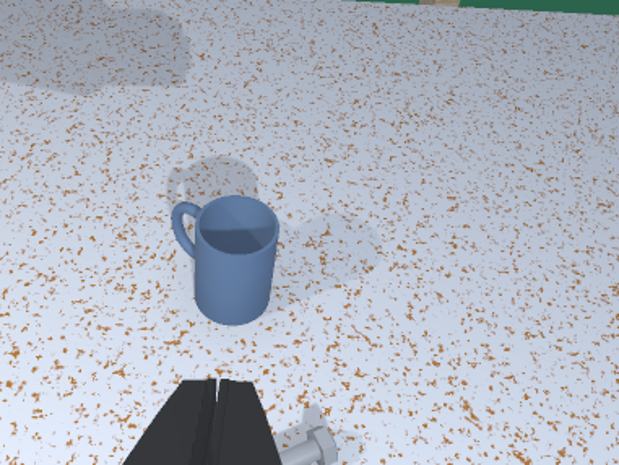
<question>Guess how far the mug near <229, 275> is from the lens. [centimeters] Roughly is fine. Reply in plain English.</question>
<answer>As far as I can tell, the mug near <229, 275> is 51 centimeters from the camera.</answer>
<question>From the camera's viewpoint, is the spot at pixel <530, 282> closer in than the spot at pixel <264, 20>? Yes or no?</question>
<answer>Yes</answer>
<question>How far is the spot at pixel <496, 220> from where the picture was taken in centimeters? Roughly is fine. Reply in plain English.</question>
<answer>The camera is separated from the spot at pixel <496, 220> by 69 centimeters.</answer>
